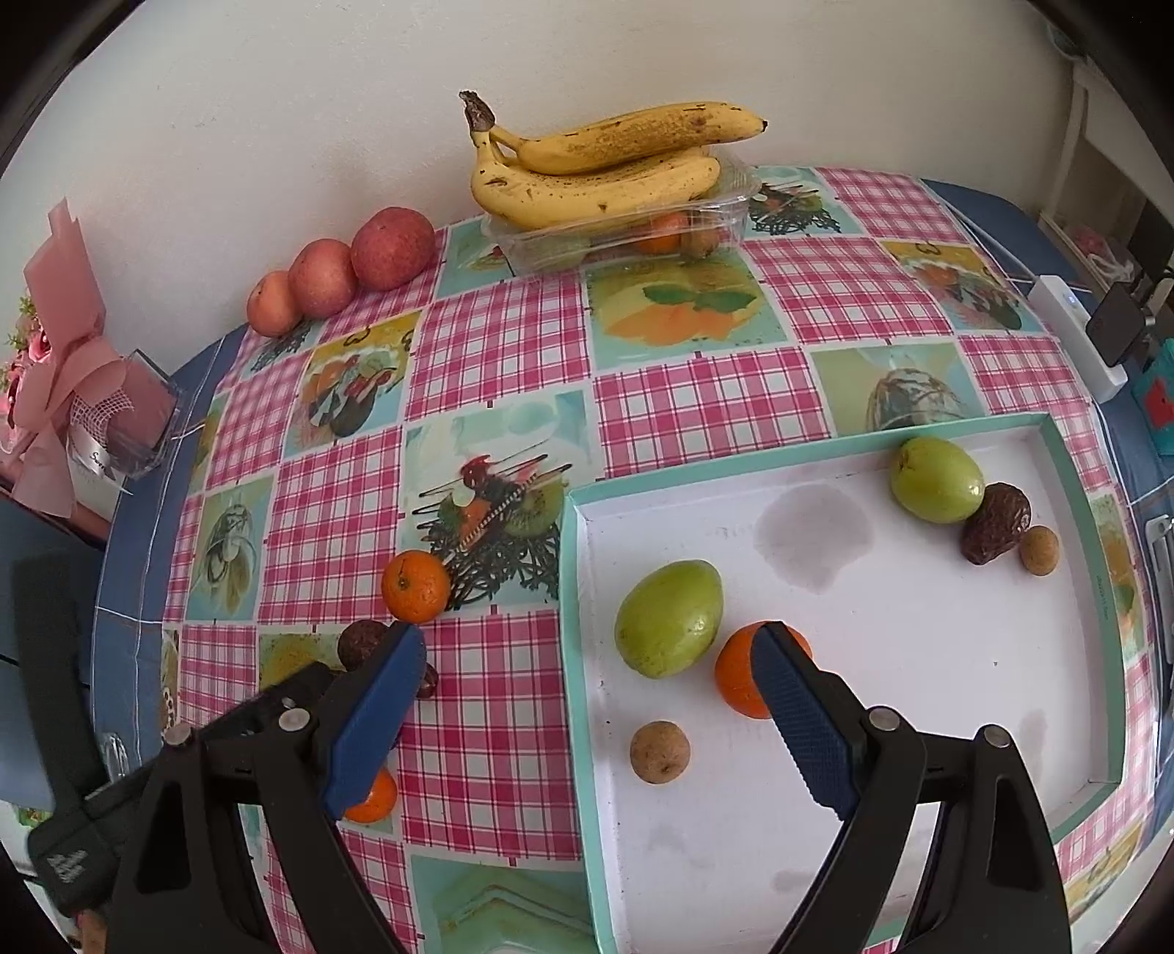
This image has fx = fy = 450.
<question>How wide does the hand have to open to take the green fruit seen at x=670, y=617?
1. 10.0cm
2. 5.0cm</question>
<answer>2.</answer>
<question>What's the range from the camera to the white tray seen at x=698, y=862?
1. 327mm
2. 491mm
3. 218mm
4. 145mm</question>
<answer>4.</answer>
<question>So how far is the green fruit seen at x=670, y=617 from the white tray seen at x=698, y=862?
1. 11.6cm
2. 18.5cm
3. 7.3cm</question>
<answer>1.</answer>
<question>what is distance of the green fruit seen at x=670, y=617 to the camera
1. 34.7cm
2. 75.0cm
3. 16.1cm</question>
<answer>3.</answer>
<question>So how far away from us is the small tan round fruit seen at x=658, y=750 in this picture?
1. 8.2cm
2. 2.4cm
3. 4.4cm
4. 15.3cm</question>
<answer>4.</answer>
